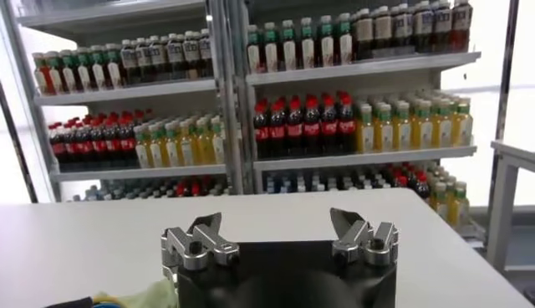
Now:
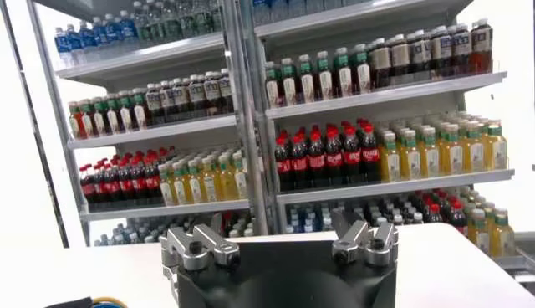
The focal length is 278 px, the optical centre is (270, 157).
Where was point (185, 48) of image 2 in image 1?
[165, 3]
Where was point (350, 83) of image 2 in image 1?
[332, 53]
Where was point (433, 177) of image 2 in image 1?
[403, 151]
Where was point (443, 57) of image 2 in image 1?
[423, 33]
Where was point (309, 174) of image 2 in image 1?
[286, 142]
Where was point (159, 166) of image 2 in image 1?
[134, 128]
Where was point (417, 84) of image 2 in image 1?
[397, 58]
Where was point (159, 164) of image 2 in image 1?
[134, 126]
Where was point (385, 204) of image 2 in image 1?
[358, 175]
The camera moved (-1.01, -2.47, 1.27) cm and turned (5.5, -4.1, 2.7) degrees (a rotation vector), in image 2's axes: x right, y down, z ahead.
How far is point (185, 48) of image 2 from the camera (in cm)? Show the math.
Same point in image 1: (165, 3)
Lens distortion: small
Without the rotation = (165, 3) rotated by (-5.5, 4.1, -2.7) degrees = (185, 44)
Shift in y = 44 − 48 = -4 px, too small to triangulate
Estimated depth ≈ 116.6 cm
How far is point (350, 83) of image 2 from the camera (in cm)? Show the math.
Same point in image 1: (332, 53)
Lens distortion: small
Without the rotation = (332, 53) rotated by (-5.5, 4.1, -2.7) degrees = (347, 78)
Shift in y = 78 − 83 = -5 px, too small to triangulate
Estimated depth ≈ 108.9 cm
